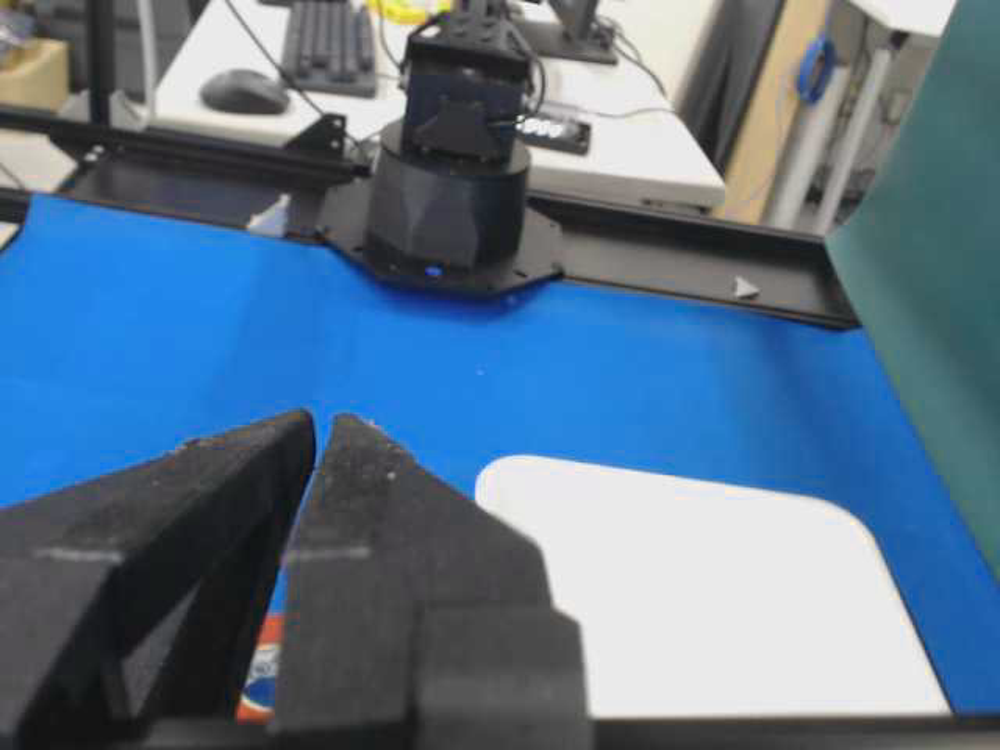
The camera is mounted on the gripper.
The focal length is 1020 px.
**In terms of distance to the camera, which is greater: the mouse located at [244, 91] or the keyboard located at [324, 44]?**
Comparing the keyboard located at [324, 44] and the mouse located at [244, 91], the more distant object is the keyboard.

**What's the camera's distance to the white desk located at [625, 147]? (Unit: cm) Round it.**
The camera sees the white desk located at [625, 147] at a depth of 120 cm.

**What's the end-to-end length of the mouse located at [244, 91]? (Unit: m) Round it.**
The true length of the mouse located at [244, 91], not its pixel size, is 0.09 m.

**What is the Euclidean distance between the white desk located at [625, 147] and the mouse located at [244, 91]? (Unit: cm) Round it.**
As the crow flies, the white desk located at [625, 147] to the mouse located at [244, 91] is 44 cm.

